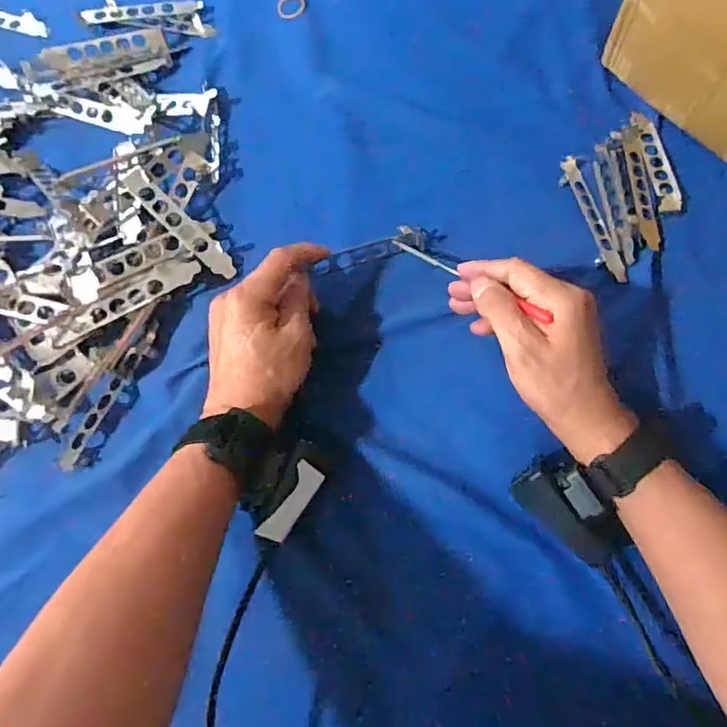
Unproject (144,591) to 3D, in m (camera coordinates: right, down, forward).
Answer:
(-0.099, 0.104, 0.280)

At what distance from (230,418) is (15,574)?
199mm

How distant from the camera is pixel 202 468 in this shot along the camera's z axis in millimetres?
335

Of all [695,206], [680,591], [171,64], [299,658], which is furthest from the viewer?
[171,64]

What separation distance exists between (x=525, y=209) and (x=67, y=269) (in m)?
0.378

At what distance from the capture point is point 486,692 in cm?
38.0

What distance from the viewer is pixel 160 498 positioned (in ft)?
1.049

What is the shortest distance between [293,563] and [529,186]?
1.186 feet

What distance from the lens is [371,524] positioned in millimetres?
404

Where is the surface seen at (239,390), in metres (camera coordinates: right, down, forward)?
(-0.078, 0.016, 0.375)

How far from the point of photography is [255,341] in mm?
374

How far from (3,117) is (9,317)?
0.722ft

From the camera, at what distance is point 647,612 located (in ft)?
1.154

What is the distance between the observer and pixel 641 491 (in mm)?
334

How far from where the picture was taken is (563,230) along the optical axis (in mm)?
456

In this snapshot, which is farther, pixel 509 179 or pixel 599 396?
pixel 509 179

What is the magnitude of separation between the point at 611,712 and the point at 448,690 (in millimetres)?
103

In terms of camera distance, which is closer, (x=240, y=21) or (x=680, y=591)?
(x=680, y=591)

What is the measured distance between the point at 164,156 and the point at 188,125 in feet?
0.138

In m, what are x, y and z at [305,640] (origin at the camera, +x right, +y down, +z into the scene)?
(-0.035, 0.179, 0.387)

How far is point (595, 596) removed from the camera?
1.207 feet

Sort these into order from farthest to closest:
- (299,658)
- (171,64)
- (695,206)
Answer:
(171,64) → (695,206) → (299,658)

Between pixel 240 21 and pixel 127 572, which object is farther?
pixel 240 21
